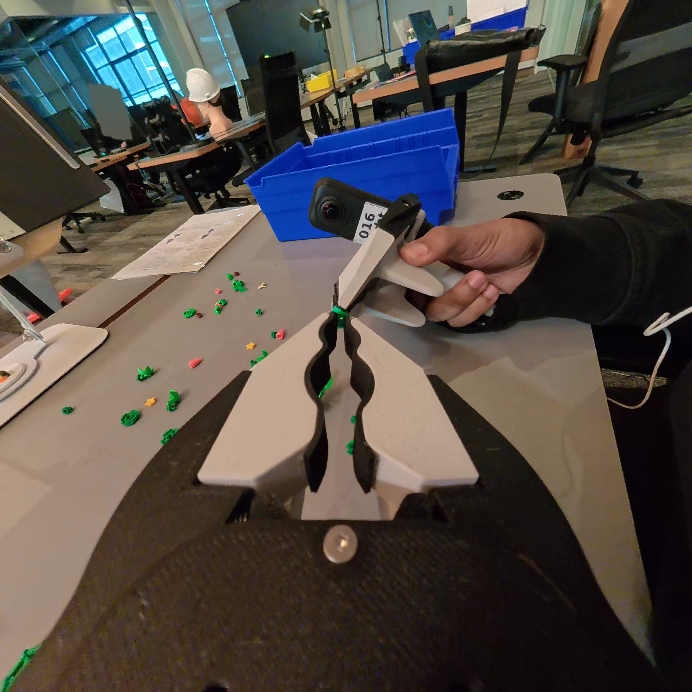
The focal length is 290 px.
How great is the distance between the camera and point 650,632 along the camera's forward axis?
12.1cm

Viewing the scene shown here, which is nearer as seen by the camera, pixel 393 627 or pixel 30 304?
pixel 393 627

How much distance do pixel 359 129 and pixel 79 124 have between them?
21.044ft

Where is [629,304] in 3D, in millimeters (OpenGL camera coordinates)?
(206, 31, -211)

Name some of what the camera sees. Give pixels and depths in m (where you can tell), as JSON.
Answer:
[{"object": "printed sheet", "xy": [187, 243], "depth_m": 0.600}, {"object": "grey counter", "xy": [505, 393], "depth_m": 0.211}, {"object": "blue bin", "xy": [355, 180]}]

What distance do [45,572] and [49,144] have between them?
1.425 ft

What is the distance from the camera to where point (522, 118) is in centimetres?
314.6

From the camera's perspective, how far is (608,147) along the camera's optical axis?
2052 millimetres

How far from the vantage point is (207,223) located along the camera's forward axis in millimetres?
672

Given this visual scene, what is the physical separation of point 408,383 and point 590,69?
8.985 ft

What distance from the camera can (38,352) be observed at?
403 millimetres

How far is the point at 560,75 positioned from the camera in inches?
48.04

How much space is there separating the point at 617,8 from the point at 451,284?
2.625 meters

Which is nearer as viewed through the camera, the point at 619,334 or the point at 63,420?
the point at 619,334

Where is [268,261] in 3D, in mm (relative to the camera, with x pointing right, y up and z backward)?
(-122, 133, -457)

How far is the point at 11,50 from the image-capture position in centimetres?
462.4

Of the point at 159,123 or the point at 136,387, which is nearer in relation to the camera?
the point at 136,387

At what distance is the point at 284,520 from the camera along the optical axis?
54 millimetres
